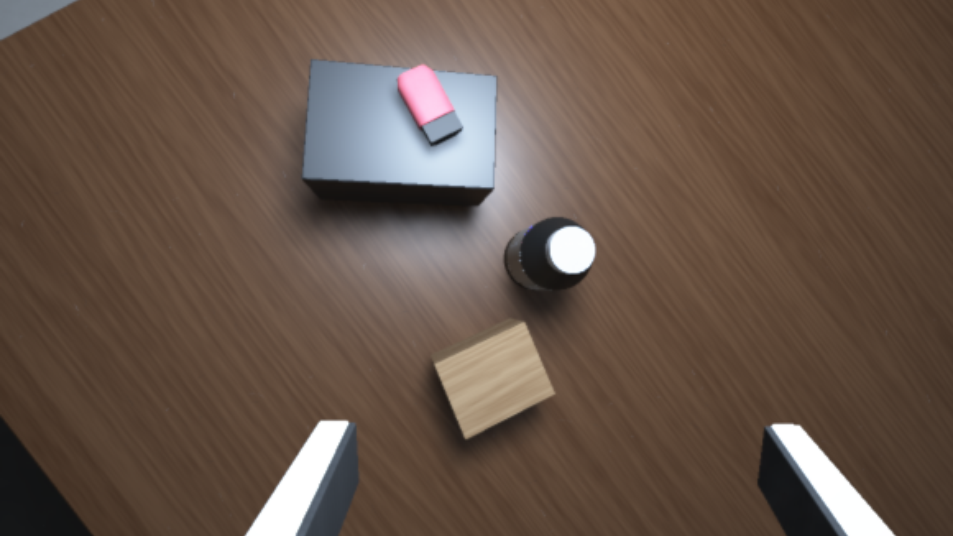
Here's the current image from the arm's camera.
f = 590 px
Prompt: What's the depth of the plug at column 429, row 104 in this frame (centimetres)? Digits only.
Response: 38.4

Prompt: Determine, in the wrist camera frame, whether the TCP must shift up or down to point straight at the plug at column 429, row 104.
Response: up

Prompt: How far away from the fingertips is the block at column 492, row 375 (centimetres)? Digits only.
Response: 30.0

